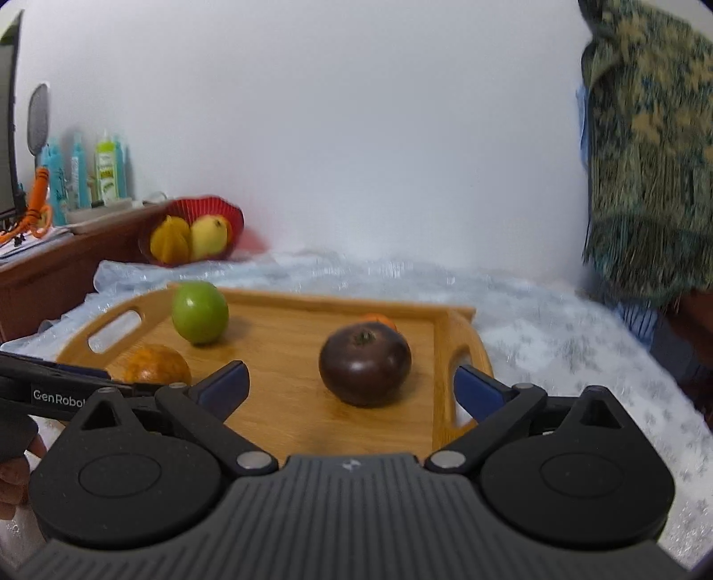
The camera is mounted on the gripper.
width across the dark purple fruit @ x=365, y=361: 6 cm.
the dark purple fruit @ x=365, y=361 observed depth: 22 cm.
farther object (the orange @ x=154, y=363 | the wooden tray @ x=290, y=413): The wooden tray.
